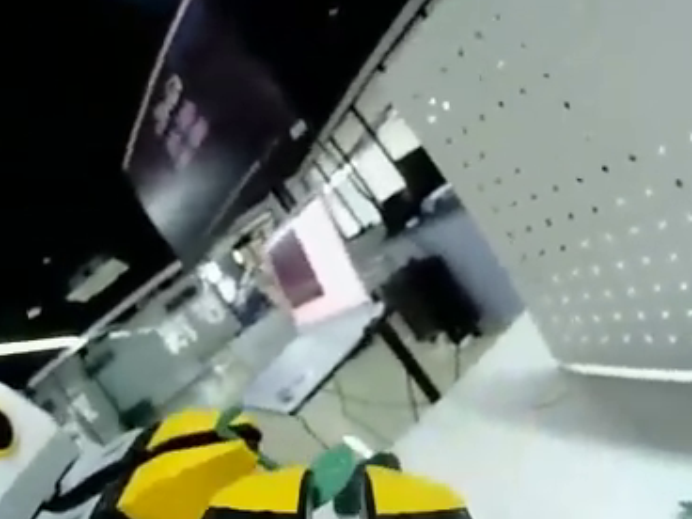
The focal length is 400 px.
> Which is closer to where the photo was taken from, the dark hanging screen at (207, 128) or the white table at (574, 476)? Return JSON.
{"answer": "white table"}
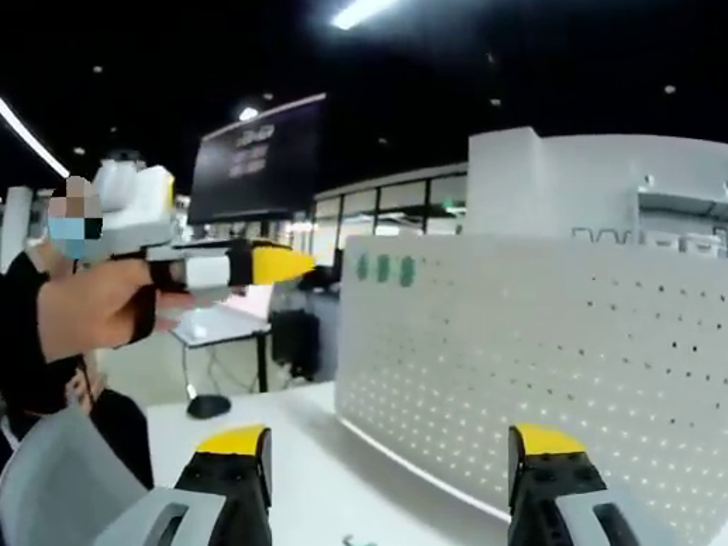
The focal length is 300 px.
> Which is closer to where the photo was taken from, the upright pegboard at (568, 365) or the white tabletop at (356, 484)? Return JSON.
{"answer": "upright pegboard"}
